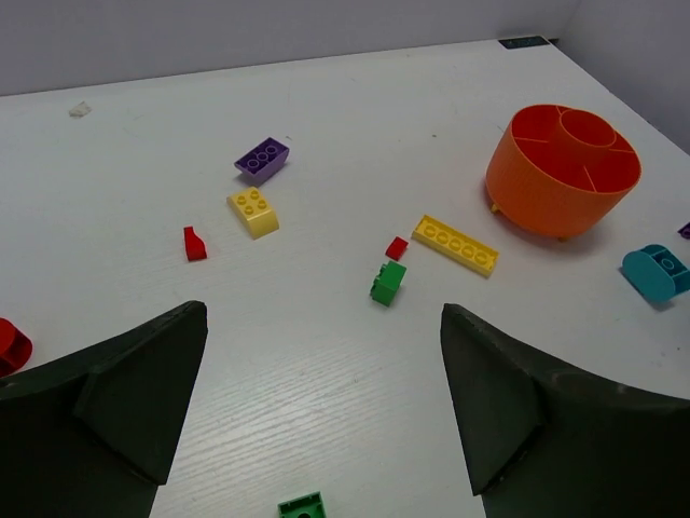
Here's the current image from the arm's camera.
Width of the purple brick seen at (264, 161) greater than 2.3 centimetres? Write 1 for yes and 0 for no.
1
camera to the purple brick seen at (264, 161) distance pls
49.7 centimetres
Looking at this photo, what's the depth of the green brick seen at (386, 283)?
41.0 centimetres
